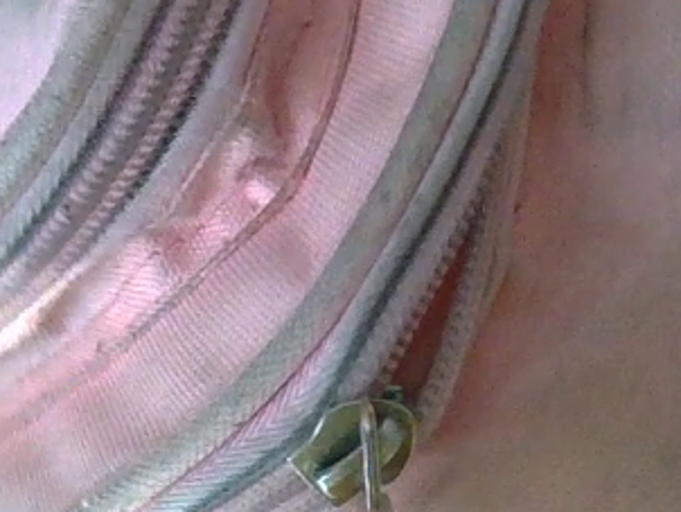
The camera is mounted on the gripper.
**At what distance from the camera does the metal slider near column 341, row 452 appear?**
0.094 metres

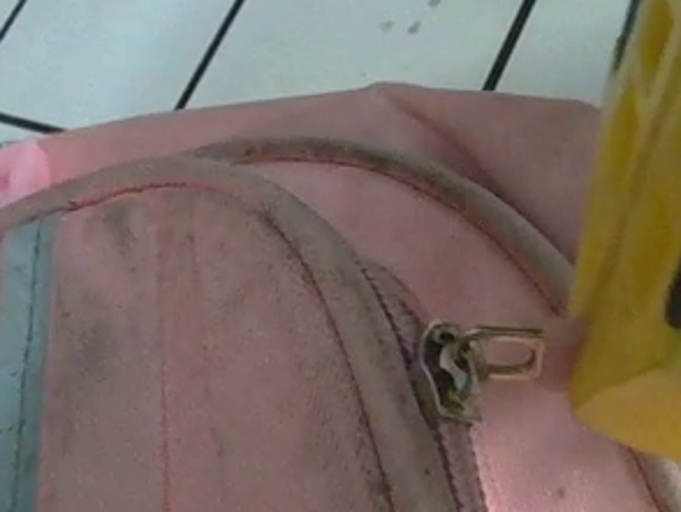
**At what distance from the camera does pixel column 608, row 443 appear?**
0.127 metres

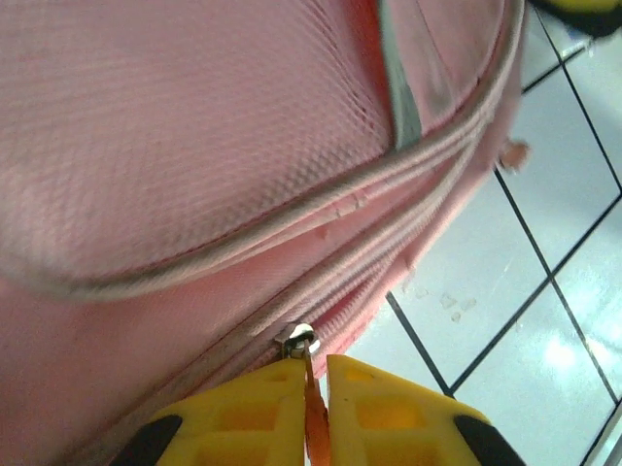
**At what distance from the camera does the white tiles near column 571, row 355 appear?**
0.228 metres

